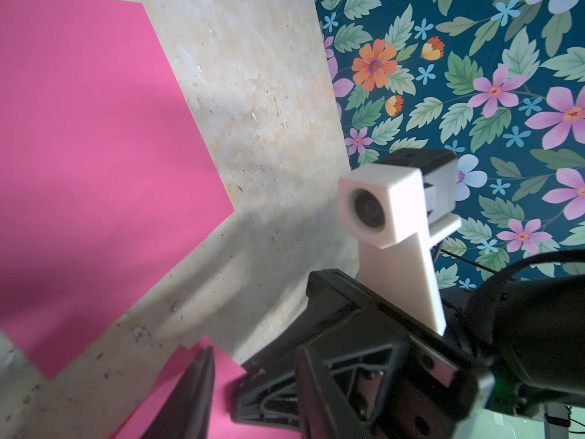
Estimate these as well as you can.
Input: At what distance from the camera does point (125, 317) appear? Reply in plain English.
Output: Estimated at 0.118 metres.
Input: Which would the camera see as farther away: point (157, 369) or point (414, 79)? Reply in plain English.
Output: point (414, 79)
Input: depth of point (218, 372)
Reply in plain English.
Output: Roughly 0.099 metres.
